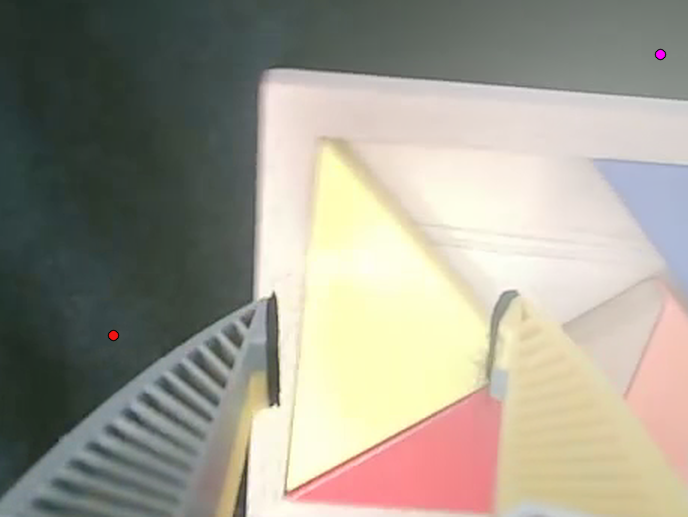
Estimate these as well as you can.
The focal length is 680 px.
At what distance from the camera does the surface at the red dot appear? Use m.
0.165 m
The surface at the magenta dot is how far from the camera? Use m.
0.131 m
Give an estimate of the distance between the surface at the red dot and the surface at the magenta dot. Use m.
0.135 m
